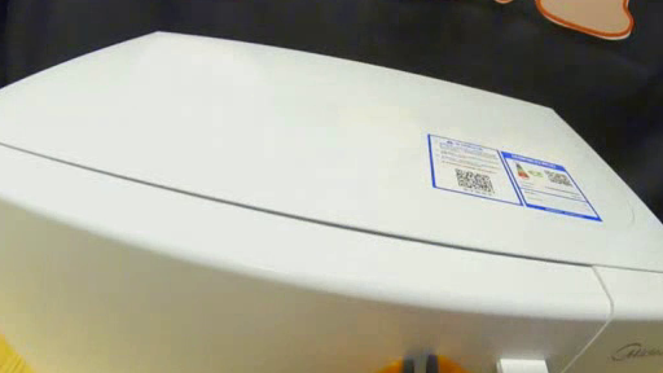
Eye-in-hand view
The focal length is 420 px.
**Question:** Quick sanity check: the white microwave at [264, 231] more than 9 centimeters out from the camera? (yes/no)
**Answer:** yes

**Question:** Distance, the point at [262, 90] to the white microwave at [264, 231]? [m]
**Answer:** approximately 0.131 meters

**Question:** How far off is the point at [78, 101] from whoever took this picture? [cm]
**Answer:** approximately 18.3 centimeters

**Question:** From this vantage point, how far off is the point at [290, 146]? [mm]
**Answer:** approximately 171 millimeters

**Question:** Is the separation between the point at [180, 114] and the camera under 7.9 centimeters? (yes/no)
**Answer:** no

